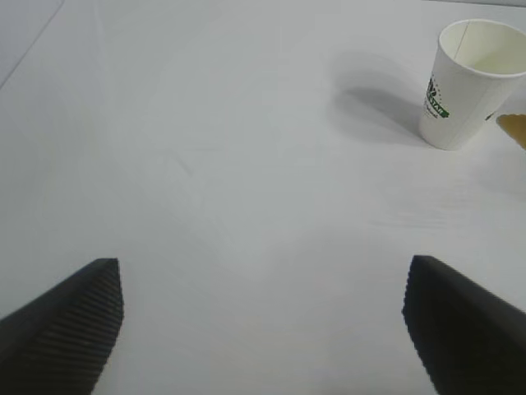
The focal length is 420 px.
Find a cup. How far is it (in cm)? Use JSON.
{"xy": [463, 103], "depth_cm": 40.7}
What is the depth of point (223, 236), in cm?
40.1
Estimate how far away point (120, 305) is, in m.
0.124
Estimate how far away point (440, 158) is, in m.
0.460
